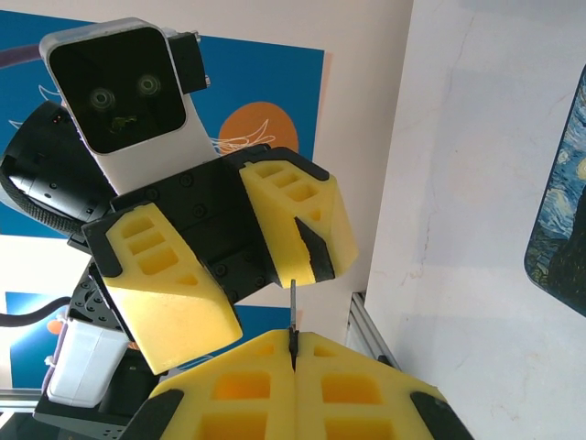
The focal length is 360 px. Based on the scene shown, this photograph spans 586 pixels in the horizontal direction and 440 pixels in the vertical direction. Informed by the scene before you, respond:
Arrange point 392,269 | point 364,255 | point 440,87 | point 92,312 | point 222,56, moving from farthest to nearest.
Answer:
point 364,255 > point 222,56 > point 392,269 > point 440,87 > point 92,312

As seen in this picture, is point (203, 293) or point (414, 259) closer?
point (203, 293)

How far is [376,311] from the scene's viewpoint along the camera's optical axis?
0.660 m

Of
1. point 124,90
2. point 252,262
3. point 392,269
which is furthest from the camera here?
point 392,269

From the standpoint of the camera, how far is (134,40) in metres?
0.134

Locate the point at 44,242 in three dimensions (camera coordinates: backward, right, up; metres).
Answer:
(-0.729, -0.505, -0.046)

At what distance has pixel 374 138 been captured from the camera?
2.386 ft

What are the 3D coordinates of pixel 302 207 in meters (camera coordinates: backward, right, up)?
(-0.121, 0.004, 0.004)

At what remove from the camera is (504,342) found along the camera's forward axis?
1.067 feet

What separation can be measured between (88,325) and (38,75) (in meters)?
0.584

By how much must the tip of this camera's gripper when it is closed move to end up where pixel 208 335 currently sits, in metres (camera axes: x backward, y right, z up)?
(-0.003, -0.024, 0.002)

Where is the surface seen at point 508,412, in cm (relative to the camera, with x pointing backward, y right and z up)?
(-31.5, 19.2, -17.0)

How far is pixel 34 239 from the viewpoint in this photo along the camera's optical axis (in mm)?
727

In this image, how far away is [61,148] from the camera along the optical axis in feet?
0.667

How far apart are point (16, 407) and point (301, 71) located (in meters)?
0.966

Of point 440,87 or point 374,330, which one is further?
point 374,330

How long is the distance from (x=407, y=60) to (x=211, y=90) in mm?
358

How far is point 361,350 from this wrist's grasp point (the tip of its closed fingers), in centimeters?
68.0

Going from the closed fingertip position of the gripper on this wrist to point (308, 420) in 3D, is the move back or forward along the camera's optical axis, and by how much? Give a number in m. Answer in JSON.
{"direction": "back", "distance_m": 0.038}

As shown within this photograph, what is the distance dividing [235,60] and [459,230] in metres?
0.504

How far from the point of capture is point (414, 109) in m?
0.563

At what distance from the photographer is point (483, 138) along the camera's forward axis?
381 millimetres

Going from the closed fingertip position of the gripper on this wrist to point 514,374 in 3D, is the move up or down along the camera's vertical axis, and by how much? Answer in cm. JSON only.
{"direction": "down", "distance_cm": 10.1}

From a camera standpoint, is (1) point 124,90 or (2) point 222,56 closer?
(1) point 124,90

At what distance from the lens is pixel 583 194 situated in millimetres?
177

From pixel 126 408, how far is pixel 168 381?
42.4 centimetres

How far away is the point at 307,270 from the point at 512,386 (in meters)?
0.291
